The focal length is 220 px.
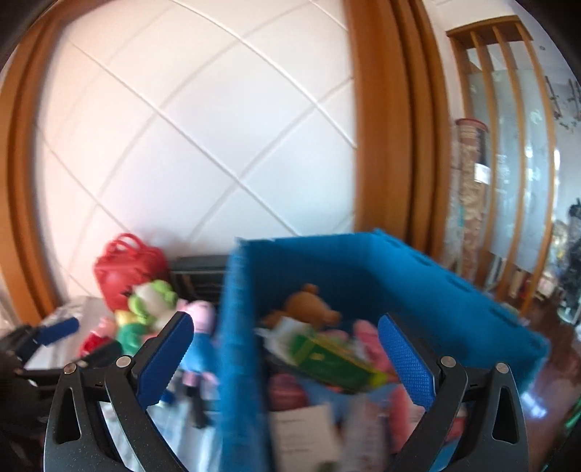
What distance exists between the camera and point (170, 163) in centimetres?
66.8

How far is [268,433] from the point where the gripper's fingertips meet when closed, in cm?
20.9

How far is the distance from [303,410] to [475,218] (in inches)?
44.98

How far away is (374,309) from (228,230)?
1.823 ft

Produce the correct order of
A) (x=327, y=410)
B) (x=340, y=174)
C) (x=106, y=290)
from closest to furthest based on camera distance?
(x=327, y=410)
(x=106, y=290)
(x=340, y=174)

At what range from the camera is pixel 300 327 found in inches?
12.99

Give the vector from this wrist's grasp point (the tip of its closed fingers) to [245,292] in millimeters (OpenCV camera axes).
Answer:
(-66, 34, 218)

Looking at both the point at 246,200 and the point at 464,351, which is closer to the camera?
the point at 464,351

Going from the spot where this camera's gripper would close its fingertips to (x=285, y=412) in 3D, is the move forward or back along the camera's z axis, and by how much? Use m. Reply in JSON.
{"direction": "forward", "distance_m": 0.104}

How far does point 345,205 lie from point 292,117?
1.313 feet

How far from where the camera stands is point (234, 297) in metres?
0.29

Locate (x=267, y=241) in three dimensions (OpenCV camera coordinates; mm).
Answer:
(-48, -15, 566)

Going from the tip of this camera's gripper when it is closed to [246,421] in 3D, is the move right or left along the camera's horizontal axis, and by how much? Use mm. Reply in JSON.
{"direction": "left", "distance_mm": 33}

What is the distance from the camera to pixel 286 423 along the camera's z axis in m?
0.22

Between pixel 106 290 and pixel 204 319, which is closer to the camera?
pixel 204 319

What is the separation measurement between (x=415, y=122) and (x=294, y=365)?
904 millimetres

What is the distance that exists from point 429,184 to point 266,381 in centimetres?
88.1

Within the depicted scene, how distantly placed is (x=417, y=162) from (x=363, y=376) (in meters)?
0.78

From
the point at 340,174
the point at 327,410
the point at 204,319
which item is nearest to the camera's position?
the point at 327,410

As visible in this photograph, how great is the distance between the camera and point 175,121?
24.35 inches

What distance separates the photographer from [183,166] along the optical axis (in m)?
0.68

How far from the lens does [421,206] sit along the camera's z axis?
0.77 m

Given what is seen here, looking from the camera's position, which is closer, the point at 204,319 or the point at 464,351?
the point at 464,351

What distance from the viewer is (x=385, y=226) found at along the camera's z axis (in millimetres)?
803

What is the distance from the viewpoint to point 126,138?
1.926 ft

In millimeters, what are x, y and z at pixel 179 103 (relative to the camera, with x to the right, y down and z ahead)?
(-372, -506, 599)

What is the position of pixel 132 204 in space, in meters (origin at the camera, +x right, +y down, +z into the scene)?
(-0.565, -0.159, 0.673)
